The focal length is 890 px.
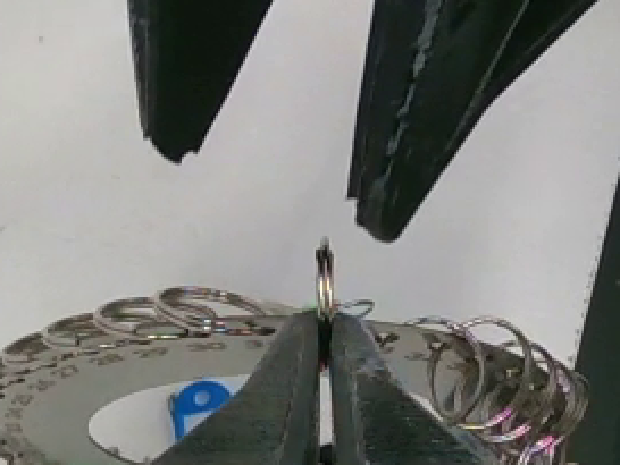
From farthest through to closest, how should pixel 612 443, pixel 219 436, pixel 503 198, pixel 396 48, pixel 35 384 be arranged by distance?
pixel 503 198 > pixel 612 443 > pixel 35 384 > pixel 396 48 > pixel 219 436

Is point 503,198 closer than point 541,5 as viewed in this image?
No

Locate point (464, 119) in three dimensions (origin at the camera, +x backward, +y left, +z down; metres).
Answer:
(-0.132, -0.023, -0.017)

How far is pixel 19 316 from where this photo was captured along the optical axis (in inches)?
13.06

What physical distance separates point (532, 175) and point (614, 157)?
37mm

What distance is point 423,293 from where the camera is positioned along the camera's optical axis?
33.7cm

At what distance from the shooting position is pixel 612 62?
396mm

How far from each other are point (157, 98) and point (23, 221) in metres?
0.225

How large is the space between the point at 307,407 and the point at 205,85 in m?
0.070

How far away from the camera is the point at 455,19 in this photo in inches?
4.62

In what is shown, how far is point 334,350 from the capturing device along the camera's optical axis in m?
0.129

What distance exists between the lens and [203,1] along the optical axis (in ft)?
0.480

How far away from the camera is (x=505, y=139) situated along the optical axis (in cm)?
37.3

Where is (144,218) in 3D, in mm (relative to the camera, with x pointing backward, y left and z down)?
(-353, 65, -5)

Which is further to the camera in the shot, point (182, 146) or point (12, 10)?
point (12, 10)

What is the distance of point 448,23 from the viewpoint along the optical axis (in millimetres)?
117

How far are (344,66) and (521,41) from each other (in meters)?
0.256

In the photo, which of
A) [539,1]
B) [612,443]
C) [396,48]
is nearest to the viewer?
[396,48]

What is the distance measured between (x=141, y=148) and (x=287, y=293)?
3.55 inches

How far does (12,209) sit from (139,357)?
193 mm

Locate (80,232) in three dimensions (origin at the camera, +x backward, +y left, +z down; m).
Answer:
(-0.350, 0.089, 0.000)

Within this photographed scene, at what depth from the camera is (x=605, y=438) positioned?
12.27 inches

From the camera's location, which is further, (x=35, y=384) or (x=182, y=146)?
(x=35, y=384)
